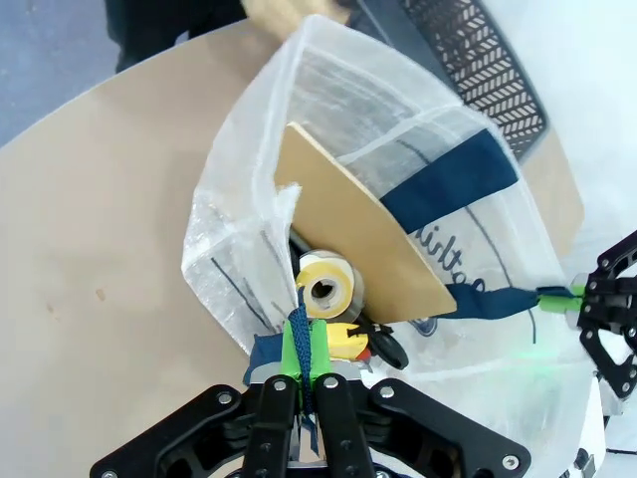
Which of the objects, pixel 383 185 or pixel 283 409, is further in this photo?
pixel 383 185

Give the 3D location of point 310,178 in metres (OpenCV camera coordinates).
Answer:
(-0.006, -0.049, 0.268)

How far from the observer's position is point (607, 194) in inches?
40.61

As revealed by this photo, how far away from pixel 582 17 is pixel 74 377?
146.2 cm

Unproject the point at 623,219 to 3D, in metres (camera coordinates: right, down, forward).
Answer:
(1.155, -0.093, 1.010)

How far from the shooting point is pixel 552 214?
603mm

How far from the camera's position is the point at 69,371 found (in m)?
0.277

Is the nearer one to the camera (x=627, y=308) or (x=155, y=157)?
(x=627, y=308)

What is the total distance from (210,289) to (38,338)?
188mm

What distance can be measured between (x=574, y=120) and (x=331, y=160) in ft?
4.060

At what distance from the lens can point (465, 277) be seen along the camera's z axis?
274mm

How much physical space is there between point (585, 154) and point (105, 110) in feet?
4.633

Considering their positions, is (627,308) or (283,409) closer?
(283,409)

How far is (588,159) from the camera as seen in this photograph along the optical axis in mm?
1033

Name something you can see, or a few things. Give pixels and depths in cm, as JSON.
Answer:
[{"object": "tape roll", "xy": [325, 285], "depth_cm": 31.4}]

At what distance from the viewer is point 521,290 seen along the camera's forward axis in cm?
24.9

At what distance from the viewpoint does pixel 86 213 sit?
0.975ft

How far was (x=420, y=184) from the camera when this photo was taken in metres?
0.242
